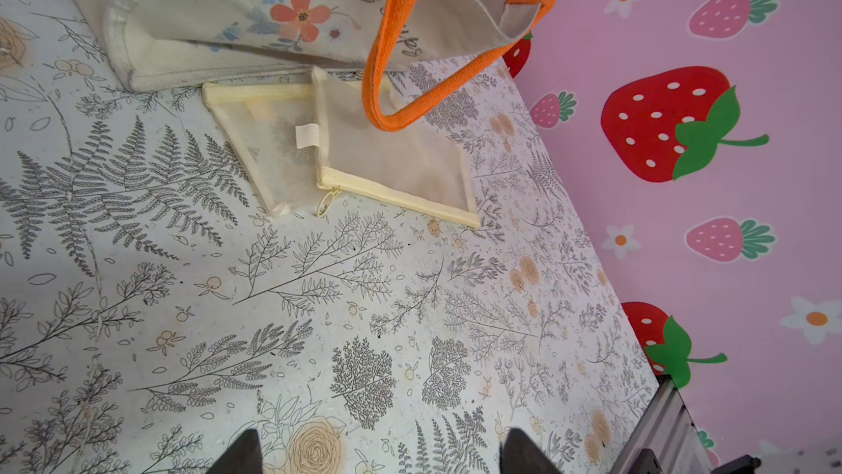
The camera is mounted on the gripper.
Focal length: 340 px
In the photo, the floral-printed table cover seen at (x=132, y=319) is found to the left of the gripper.
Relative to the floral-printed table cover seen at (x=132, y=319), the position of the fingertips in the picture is lower.
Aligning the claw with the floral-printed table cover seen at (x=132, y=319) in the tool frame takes 0.149 meters to the left and 0.037 meters down.
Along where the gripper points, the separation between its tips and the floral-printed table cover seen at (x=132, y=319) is 0.098 meters.
